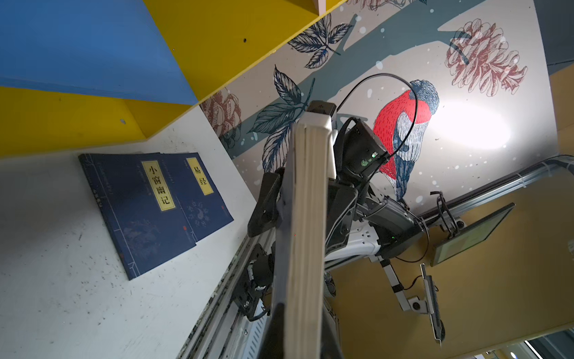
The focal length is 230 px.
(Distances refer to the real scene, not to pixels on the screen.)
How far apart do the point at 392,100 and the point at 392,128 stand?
78mm

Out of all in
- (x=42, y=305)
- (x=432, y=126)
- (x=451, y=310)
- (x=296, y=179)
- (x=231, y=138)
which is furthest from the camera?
(x=451, y=310)

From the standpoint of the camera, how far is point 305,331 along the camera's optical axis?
0.203 ft

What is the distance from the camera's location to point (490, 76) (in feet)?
2.079

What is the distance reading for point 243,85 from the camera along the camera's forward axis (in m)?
0.764

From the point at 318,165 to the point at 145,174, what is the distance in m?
0.439

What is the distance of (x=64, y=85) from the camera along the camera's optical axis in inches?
8.59

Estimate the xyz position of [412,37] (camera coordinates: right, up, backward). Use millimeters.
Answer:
(359, 377, -639)

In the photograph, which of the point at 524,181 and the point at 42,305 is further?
the point at 524,181

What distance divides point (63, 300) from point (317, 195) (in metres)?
0.342

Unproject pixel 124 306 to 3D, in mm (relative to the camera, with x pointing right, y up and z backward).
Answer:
(-212, -156, -312)

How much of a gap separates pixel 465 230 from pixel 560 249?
559 mm

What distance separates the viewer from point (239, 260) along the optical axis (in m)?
0.577

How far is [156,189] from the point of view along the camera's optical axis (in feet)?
1.403

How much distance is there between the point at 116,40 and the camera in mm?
305

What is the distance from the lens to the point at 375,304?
100.9 centimetres

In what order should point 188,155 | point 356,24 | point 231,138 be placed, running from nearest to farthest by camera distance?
point 188,155
point 356,24
point 231,138

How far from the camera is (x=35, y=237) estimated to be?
267 millimetres

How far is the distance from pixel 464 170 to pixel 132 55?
2.969 ft

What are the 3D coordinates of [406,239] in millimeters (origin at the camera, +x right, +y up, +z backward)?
(276, -129, -516)

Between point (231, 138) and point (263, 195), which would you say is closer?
point (263, 195)

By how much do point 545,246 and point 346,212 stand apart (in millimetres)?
1086

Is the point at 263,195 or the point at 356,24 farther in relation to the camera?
the point at 356,24
